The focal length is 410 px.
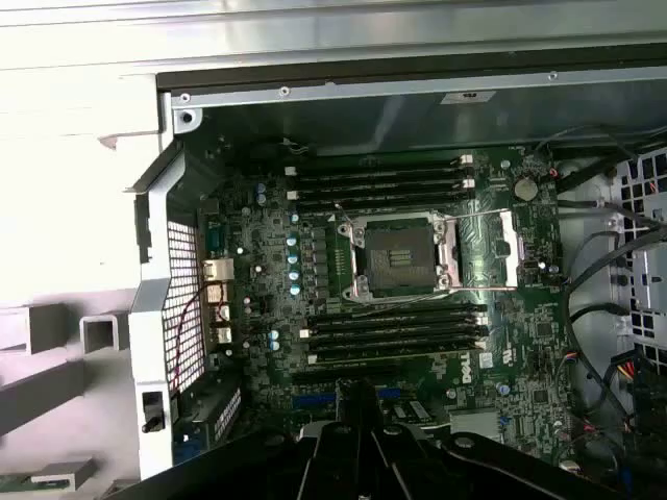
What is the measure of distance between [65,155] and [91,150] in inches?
0.95

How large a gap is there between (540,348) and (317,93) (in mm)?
292

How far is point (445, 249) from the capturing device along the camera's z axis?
35.1cm

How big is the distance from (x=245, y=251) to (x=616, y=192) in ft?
1.11

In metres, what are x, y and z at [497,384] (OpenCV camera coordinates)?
(0.144, 0.110, 0.357)

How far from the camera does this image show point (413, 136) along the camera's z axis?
318 mm

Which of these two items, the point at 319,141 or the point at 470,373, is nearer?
the point at 319,141

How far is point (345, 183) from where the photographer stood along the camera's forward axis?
0.36m

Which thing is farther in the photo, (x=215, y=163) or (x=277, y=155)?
(x=277, y=155)

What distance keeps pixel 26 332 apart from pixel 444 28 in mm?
445

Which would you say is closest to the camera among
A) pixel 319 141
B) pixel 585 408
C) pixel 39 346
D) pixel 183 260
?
pixel 183 260

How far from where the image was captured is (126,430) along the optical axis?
364 millimetres

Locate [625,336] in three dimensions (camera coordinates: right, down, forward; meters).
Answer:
(0.263, 0.071, 0.364)

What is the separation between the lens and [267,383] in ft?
1.16

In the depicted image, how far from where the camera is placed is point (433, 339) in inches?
13.90

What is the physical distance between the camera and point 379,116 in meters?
0.26

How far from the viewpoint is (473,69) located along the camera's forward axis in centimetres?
21.0
